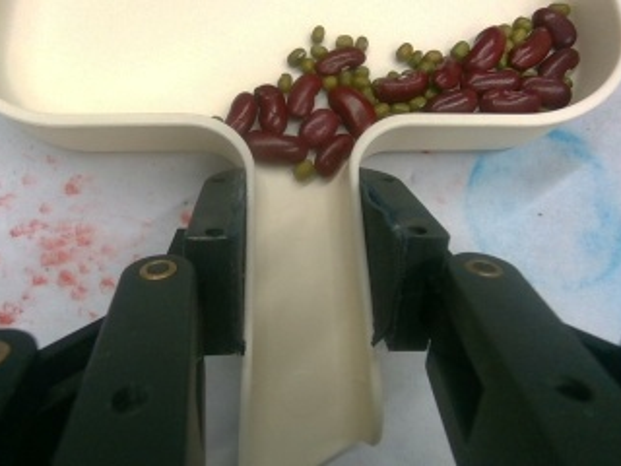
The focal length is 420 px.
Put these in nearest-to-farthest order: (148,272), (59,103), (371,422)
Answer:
(148,272) → (371,422) → (59,103)

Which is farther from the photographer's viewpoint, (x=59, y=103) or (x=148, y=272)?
(x=59, y=103)

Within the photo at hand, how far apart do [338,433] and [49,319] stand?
73 mm

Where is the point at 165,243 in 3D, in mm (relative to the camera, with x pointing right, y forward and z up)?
(-38, 106, -3)

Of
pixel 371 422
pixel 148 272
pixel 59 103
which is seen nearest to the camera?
pixel 148 272

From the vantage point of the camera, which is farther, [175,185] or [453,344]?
[175,185]

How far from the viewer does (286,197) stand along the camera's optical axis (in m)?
0.104

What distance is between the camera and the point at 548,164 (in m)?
0.126

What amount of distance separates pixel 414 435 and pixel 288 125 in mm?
82

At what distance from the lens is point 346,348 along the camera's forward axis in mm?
93

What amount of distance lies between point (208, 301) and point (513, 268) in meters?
0.049

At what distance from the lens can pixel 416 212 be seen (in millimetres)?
77

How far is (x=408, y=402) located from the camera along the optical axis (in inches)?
4.00

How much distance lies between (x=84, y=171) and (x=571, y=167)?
13.7cm

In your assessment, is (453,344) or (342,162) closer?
(453,344)

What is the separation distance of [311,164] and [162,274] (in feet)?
0.178

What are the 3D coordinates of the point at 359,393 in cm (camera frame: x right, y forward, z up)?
(1.0, 8.9, -3.4)

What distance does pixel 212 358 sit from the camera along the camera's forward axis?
92mm

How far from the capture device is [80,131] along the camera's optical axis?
0.088 meters

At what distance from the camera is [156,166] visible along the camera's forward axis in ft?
0.367

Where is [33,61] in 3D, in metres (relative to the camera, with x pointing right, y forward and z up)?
(-0.076, 0.108, 0.047)

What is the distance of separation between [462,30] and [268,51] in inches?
2.29

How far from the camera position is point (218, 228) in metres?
0.068
